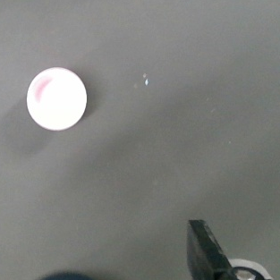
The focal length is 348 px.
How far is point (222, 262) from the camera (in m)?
0.116
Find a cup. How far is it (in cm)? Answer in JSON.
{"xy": [56, 98], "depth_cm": 47.5}
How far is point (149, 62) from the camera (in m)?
0.546
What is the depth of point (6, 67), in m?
0.501
